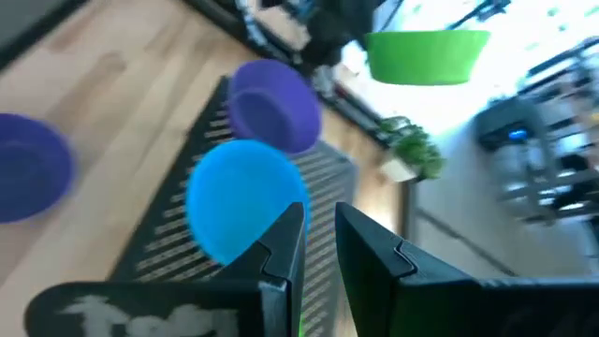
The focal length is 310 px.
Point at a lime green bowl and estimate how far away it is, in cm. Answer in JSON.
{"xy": [415, 57], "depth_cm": 25.7}
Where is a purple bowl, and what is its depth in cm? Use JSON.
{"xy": [36, 159], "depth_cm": 35.4}
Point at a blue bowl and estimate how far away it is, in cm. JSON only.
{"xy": [246, 183], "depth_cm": 32.1}
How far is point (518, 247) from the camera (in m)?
3.03
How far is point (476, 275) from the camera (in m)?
2.41
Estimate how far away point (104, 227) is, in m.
0.37
